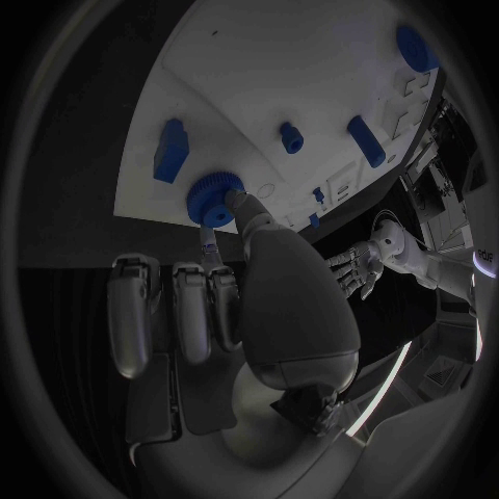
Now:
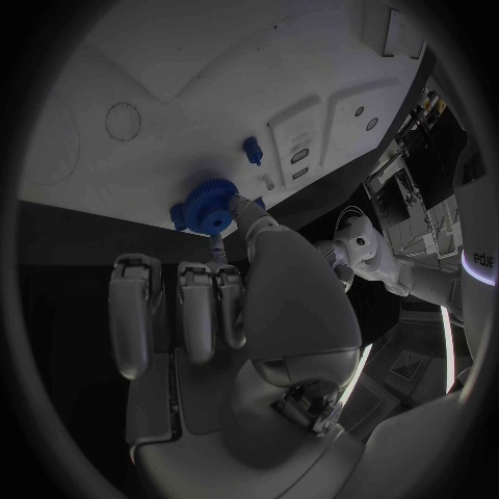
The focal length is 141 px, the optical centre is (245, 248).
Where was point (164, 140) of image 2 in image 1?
[279, 196]
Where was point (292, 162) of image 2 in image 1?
[338, 193]
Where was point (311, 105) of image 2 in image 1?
[350, 168]
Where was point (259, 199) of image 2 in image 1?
[315, 214]
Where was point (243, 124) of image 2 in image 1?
[315, 183]
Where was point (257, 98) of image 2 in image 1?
[324, 172]
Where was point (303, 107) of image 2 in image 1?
[346, 170]
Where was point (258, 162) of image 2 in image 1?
[322, 202]
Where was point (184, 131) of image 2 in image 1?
[289, 191]
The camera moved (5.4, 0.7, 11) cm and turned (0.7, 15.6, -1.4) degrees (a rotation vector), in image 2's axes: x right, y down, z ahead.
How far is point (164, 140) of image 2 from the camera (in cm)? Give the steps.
In image 1: (279, 196)
Lens distortion: too large to triangulate
Depth by eye ≈ 7.8 cm
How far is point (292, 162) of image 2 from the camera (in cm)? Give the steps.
In image 1: (338, 193)
Lens distortion: too large to triangulate
Depth by eye ≈ 15.2 cm
